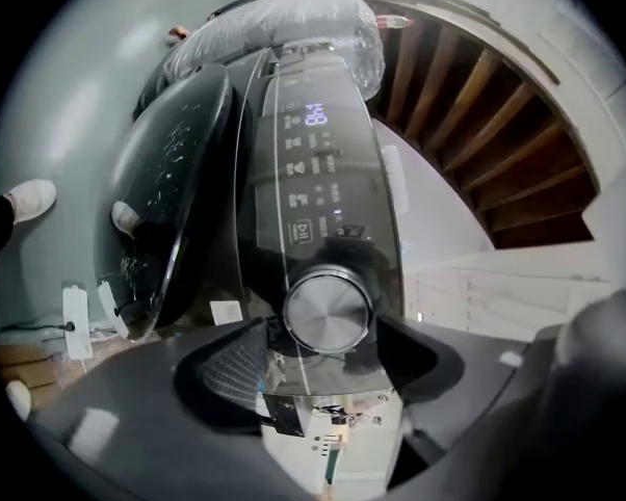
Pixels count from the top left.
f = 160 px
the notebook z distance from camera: Not in view
the washing machine at x=319, y=178 distance to camera: 12 centimeters
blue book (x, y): Not in the image
point x=371, y=174 depth value: 12 centimeters
pixel of the round silver dial: x=329, y=311
point x=312, y=238 depth value: 12 centimeters
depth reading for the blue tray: Not in this picture
